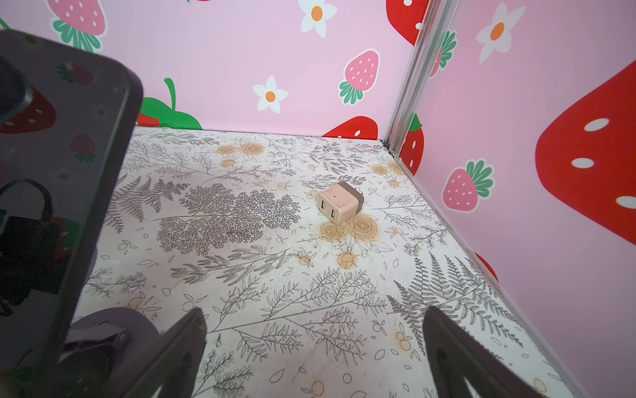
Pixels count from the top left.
Input: Determine the physical width of the small beige cube at (341, 201). Report lengths in cm.
Output: 5.0
Input: Now determine: the small beige cube at (341, 201) or the phone at (71, 96), which is farther from the camera?
Output: small beige cube
